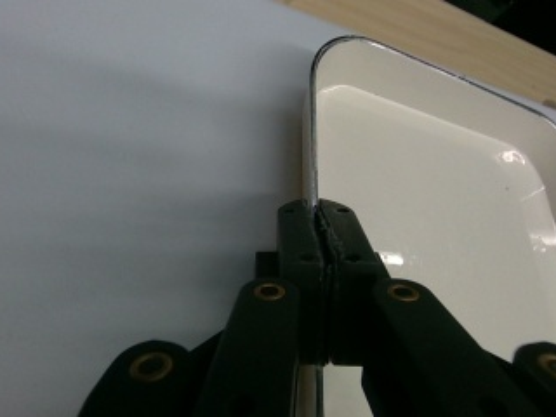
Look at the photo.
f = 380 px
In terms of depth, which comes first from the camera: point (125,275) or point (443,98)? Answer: Point (125,275) is closer to the camera.
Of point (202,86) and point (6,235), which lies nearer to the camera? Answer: Point (6,235) is closer.
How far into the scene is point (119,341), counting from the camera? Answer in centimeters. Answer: 10.0 cm from the camera.
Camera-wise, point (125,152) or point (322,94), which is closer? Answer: The closer one is point (125,152).
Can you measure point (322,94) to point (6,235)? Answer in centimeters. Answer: It comes to 11.5 cm.
